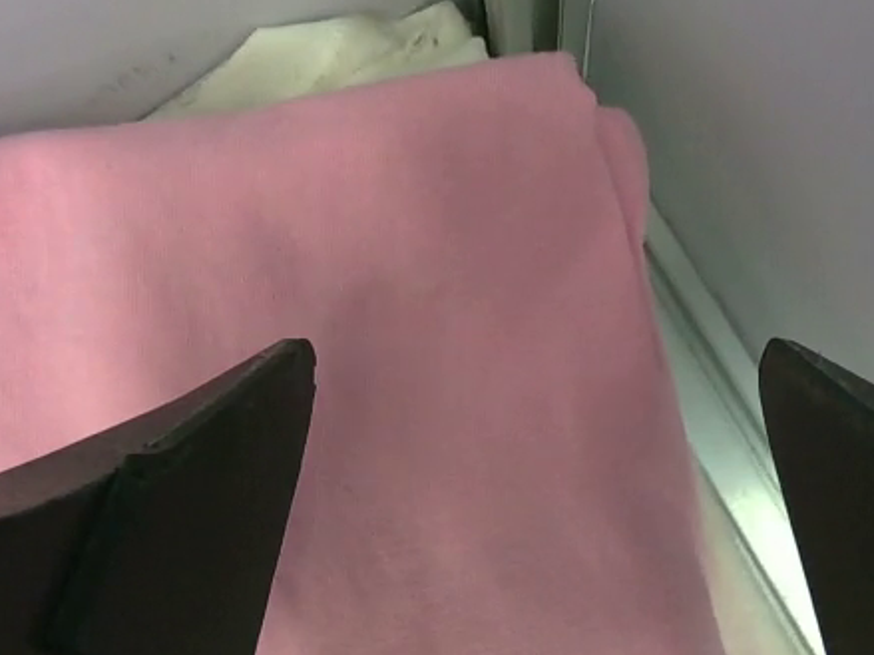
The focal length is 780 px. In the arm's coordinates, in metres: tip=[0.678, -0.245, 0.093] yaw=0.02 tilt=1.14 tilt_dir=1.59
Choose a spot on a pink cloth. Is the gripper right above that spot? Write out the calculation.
Pink cloth: pixel (488, 568)
Going straight down, the gripper lands at: (537, 386)
Error right in the picture ≈ -0.012 m
Error up in the picture ≈ -0.042 m
Picture right, in the arm's axes = (cos(yaw), sin(yaw)) = (cos(0.02), sin(0.02)) = (1.000, 0.020)
Picture up, in the arm's axes = (-sin(yaw), cos(yaw)) = (-0.020, 1.000)
Move = error right * picture right + error up * picture up = -0.012 * (1.000, 0.020) + (-0.042) * (-0.020, 1.000) = (-0.011, -0.042) m
New position = tip + move = (0.678, -0.245) + (-0.011, -0.042) = (0.667, -0.287) m
Length of the move = sqrt((-0.011)^2 + (-0.042)^2) = 0.043 m
Lined up (within 0.02 m)? 0.043 >= 0.02, so no
